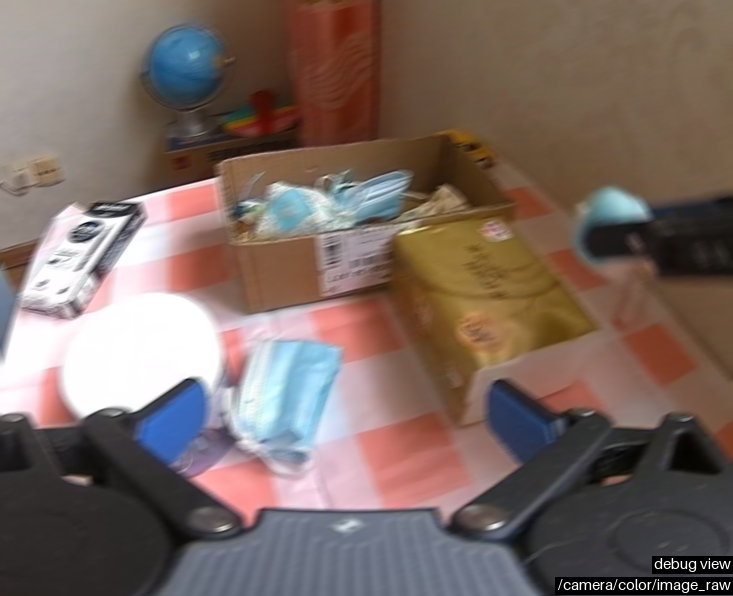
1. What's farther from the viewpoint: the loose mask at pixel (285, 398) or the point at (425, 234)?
the point at (425, 234)
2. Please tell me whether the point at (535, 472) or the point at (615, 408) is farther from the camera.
the point at (615, 408)
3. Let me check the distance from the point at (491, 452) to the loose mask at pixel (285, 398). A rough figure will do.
13 centimeters
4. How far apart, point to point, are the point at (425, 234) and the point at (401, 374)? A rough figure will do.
10 centimeters
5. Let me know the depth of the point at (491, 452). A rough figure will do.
27 centimeters
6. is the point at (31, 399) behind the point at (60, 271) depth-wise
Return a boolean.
false
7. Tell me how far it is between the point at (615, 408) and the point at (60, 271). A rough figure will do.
47 centimeters
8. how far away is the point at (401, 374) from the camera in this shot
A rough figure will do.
31 centimeters
